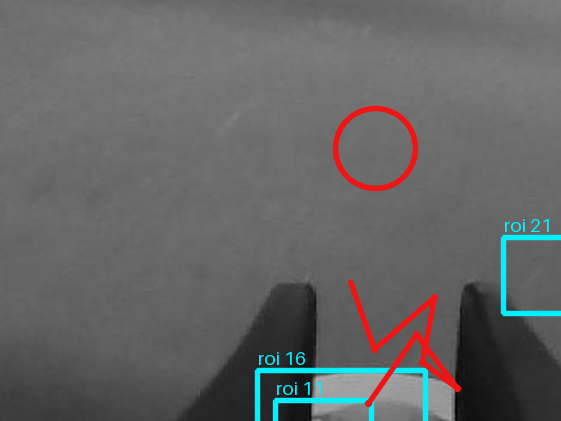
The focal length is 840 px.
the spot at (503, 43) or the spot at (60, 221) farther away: The spot at (503, 43).
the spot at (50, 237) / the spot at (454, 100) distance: 23 cm.
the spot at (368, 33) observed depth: 54 cm.
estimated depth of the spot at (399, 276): 33 cm.
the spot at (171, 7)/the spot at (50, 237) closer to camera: The spot at (50, 237).
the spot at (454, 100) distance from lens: 46 cm.
